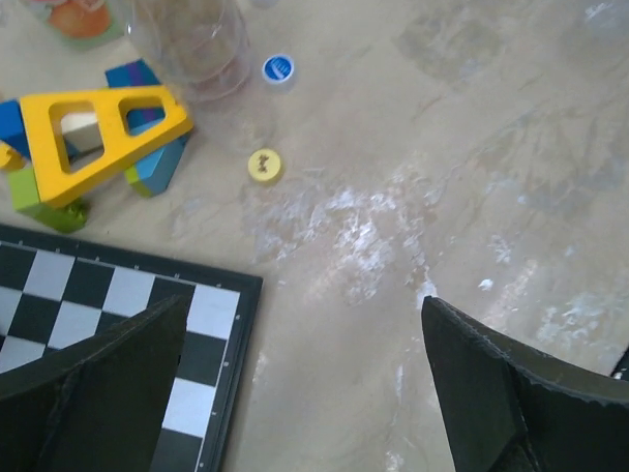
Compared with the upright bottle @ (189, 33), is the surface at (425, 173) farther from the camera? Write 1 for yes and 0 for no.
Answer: 1
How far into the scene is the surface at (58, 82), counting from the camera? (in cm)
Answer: roughly 40.2 cm
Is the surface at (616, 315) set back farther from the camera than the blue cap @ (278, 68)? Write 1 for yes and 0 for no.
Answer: 0
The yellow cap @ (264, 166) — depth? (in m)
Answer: roughly 0.344 m
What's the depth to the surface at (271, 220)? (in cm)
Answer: roughly 34.4 cm
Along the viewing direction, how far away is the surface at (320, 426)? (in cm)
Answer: roughly 30.2 cm
